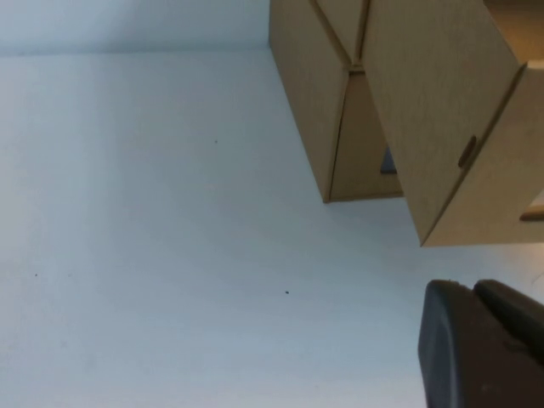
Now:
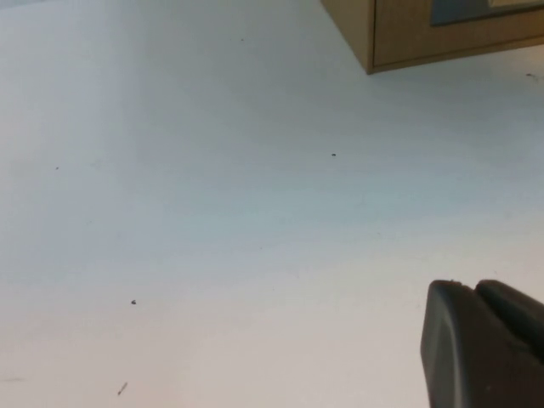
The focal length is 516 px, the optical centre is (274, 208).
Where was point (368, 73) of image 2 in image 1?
[325, 202]
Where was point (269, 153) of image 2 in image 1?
[231, 281]
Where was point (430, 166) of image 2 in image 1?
[366, 315]
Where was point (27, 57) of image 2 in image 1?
[8, 130]
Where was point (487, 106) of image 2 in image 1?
[420, 255]
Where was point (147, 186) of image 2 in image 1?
[119, 307]
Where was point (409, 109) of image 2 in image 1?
[355, 248]
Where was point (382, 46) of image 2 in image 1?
[339, 183]
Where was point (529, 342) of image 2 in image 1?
on the gripper
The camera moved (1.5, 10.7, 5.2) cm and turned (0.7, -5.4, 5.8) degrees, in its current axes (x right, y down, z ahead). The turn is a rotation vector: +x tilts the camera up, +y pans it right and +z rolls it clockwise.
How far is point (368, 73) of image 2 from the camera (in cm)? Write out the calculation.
In image 1: (325, 202)
Lens distortion: small
Without the rotation = (325, 202) rotated by (-0.7, 5.4, -5.8) degrees = (374, 201)
Shift in y = 201 − 73 = 128 px
Pixels from centre = 201 − 208 = -7 px
Depth = (focal length × move down − pixels from centre × move ahead) / shift = (516 × 10.7 − (-7) × 5.2) / 128 = (5521.2 − (-36.4)) / 128 = 5557.6 / 128 = 43.4 cm
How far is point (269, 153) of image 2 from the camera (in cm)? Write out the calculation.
In image 1: (231, 281)
Lens distortion: small
Without the rotation = (231, 281) rotated by (-0.7, 5.4, -5.8) degrees = (288, 289)
Shift in y = 289 − 153 = 136 px
Pixels from centre = 289 − 208 = 81 px
Depth = (focal length × move down − pixels from centre × move ahead) / shift = (516 × 10.7 − 81 × 5.2) / 136 = (5521.2 − 421.2) / 136 = 5100 / 136 = 37.5 cm
